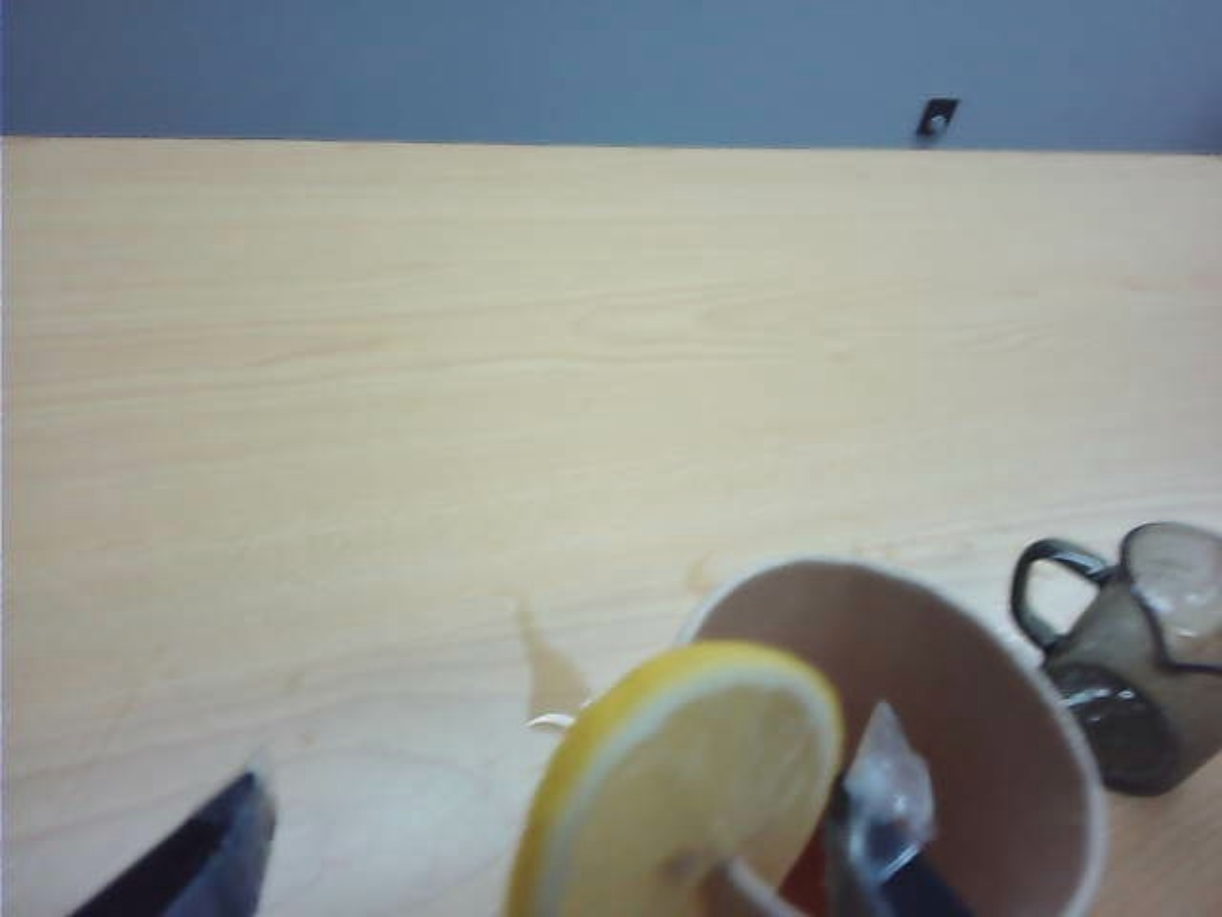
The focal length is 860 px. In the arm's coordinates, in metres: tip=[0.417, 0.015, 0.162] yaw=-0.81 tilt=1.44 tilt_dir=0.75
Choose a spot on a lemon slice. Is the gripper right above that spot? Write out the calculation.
Lemon slice: pixel (678, 784)
Going straight down, the gripper lands at: (533, 893)
Error right in the picture ≈ 0.018 m
Error up in the picture ≈ 0.015 m
Picture right, in the arm's axes = (cos(yaw), sin(yaw)) = (cos(-0.81), sin(-0.81)) = (0.689, -0.724)
Picture up, in the arm's axes = (-sin(yaw), cos(yaw)) = (0.724, 0.689)
Move = error right * picture right + error up * picture up = 0.018 * (0.689, -0.724) + 0.015 * (0.724, 0.689) = (0.023, -0.003) m
Goal = tip + move = (0.417, 0.015) + (0.023, -0.003) = (0.440, 0.012) m
Length of the move = sqrt(0.023^2 + (-0.003)^2) = 0.023 m
Lined up (within 0.02 m)? 0.023 >= 0.02, so no
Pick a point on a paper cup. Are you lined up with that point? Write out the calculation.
Paper cup: pixel (993, 747)
Going straight down, the gripper lands at: (533, 893)
Error right in the picture ≈ 0.083 m
Error up in the picture ≈ 0.047 m
Picture right, in the arm's axes = (cos(yaw), sin(yaw)) = (cos(-0.81), sin(-0.81)) = (0.689, -0.724)
Picture up, in the arm's axes = (-sin(yaw), cos(yaw)) = (0.724, 0.689)
Move = error right * picture right + error up * picture up = 0.083 * (0.689, -0.724) + 0.047 * (0.724, 0.689) = (0.091, -0.028) m
Goal = tip + move = (0.417, 0.015) + (0.091, -0.028) = (0.508, -0.013) m
Length of the move = sqrt(0.091^2 + (-0.028)^2) = 0.095 m
Lined up (within 0.02 m)? 0.095 >= 0.02, so no
